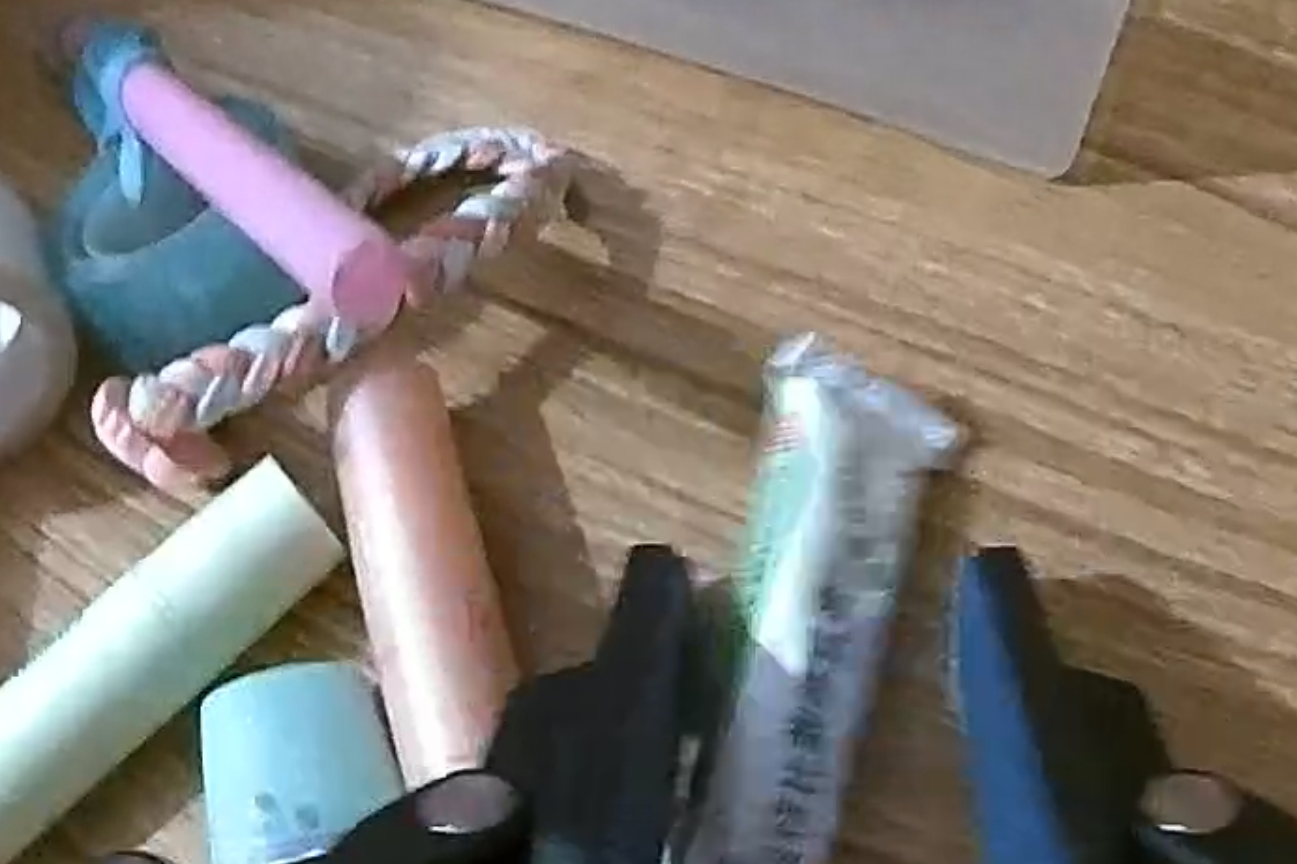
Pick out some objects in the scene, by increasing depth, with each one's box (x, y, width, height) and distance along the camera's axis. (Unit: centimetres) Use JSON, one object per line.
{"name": "pink marker", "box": [67, 21, 342, 307], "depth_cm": 10.1}
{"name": "orange marker", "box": [334, 350, 185, 439], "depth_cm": 10.3}
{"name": "braided rope", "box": [90, 126, 484, 367], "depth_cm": 11.8}
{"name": "blue tape roll", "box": [47, 97, 255, 274], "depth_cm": 12.9}

